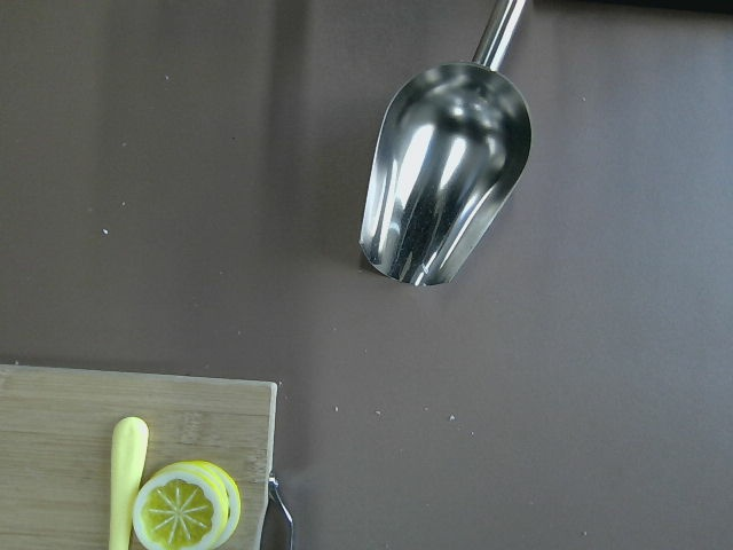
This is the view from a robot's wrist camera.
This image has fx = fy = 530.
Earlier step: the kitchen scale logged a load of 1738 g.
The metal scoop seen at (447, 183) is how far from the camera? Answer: 35.3 centimetres
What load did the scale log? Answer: The scale logged a load of 1738 g.
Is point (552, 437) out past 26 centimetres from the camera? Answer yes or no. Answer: Yes
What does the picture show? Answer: A shiny metal scoop lies on a dark brown surface, with a wooden board holding lemon slices and a yellow handle in the lower left corner.
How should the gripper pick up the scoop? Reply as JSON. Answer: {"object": "scoop", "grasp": "handle", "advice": "Close firmly around the handle and lift it level."}
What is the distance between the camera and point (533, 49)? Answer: 38.4 centimetres
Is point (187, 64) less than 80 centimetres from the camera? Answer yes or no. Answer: Yes
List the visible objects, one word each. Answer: Scoop, board, lemon, handle
